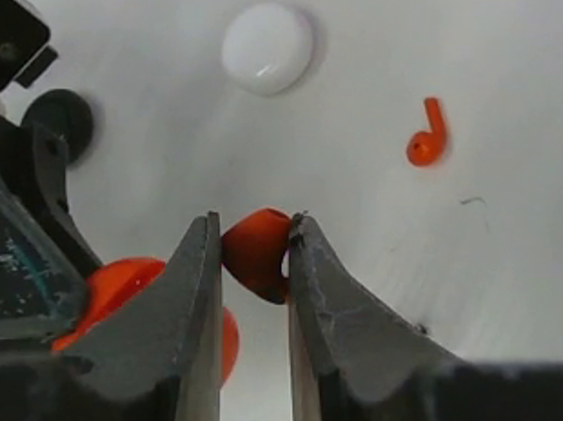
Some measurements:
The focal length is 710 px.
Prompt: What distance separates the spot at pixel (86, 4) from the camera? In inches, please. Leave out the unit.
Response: 17.5

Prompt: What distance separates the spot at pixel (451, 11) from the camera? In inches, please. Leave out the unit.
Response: 12.8

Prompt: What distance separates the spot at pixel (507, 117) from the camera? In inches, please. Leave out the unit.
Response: 11.9

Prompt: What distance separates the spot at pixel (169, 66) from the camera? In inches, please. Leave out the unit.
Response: 15.6

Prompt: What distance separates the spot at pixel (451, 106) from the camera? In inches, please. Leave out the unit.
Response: 12.4

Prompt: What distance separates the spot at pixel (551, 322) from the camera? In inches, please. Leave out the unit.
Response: 10.8

